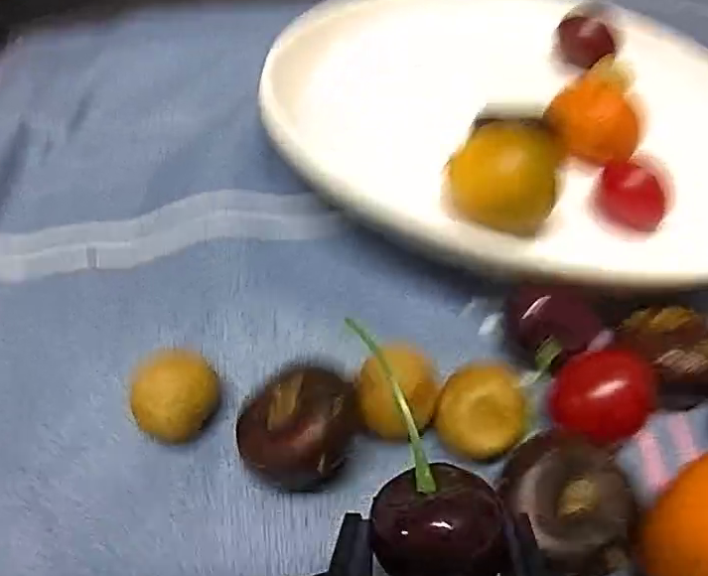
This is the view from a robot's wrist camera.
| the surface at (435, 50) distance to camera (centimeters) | 32.4 |
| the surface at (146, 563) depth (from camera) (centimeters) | 14.9 |
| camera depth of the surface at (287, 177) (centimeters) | 25.7 |
